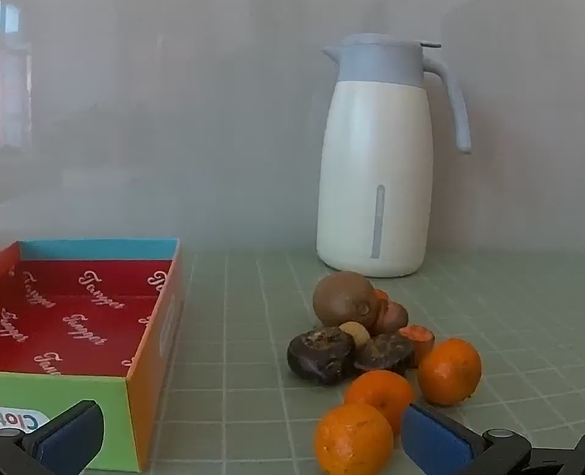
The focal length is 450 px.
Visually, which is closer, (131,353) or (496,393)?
(496,393)

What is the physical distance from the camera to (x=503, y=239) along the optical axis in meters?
0.630

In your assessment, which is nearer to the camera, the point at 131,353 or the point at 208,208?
the point at 131,353

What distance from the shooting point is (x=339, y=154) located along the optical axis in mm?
476

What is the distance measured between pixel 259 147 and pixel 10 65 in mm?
367

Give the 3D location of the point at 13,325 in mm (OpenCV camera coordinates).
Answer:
(-237, 69, 330)

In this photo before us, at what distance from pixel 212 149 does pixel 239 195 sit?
0.068 meters

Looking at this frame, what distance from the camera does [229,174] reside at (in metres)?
0.573

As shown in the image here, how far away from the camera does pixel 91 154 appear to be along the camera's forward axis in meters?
0.546

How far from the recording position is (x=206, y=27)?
1.730 ft

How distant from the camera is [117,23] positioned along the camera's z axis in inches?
20.17

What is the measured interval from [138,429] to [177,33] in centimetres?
49.0

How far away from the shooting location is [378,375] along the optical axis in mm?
234

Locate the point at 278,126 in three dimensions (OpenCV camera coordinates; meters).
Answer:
(-0.016, -0.142, 0.565)

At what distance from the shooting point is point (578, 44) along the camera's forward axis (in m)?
0.573

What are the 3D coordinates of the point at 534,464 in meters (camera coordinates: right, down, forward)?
(0.052, 0.045, 0.077)

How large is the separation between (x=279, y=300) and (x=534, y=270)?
0.364 meters

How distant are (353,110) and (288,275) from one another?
189 millimetres

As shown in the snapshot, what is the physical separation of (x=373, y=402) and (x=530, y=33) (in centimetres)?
61.1

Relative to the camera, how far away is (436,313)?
1.330ft

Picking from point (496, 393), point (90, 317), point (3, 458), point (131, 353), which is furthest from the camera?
point (90, 317)

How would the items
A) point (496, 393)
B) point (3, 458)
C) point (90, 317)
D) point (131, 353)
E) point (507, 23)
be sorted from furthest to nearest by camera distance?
point (507, 23) → point (90, 317) → point (131, 353) → point (496, 393) → point (3, 458)

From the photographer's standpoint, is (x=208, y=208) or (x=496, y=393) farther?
(x=208, y=208)
